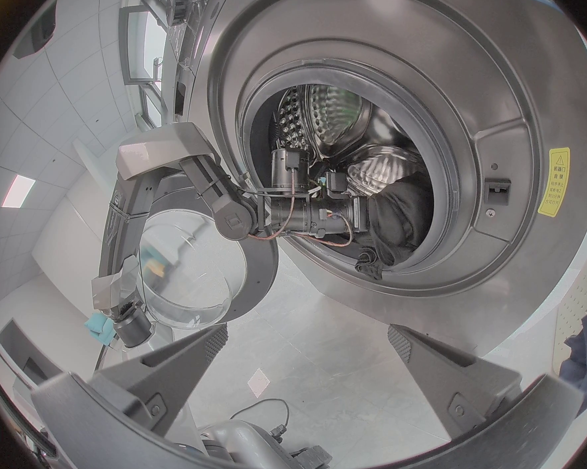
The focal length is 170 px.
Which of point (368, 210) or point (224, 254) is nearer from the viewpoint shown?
point (368, 210)

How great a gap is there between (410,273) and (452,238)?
0.10 m

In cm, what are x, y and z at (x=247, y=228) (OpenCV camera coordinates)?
(-6.2, -0.8, 22.9)

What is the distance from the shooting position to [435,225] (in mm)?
139

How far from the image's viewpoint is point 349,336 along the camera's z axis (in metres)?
0.48

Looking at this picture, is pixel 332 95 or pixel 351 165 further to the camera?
pixel 351 165

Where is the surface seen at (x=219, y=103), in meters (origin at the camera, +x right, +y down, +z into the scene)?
(-0.112, -0.196, 0.210)

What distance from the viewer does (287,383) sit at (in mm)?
464

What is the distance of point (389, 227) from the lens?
0.20m

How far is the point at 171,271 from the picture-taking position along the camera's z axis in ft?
1.24

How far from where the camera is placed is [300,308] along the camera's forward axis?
68.3cm

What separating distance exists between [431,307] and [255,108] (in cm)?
40.1

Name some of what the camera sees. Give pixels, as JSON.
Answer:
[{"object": "framed window", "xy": [142, 44]}]

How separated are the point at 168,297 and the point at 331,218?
48.2 centimetres

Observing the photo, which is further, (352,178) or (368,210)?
(352,178)

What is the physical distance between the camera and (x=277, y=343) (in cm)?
60.9

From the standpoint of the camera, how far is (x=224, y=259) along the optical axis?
1.307 feet

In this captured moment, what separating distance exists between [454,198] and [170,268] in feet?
1.74
